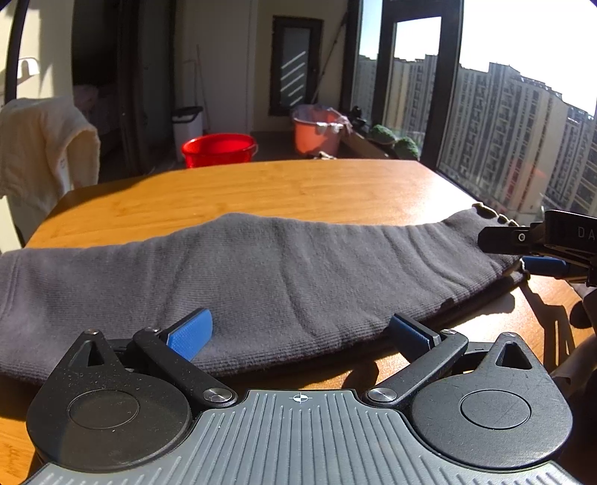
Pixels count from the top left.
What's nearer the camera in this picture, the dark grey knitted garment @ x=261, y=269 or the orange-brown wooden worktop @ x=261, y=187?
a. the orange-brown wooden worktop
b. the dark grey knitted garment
b. the dark grey knitted garment

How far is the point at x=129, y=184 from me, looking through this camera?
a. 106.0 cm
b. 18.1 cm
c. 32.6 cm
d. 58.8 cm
c. 32.6 cm

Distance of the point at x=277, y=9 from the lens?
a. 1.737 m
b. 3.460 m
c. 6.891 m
a. 1.737 m

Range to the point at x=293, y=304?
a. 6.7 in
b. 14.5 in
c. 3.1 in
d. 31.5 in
a. 6.7 in

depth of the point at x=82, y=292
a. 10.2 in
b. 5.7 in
b. 5.7 in

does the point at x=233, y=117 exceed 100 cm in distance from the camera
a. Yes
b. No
a. Yes

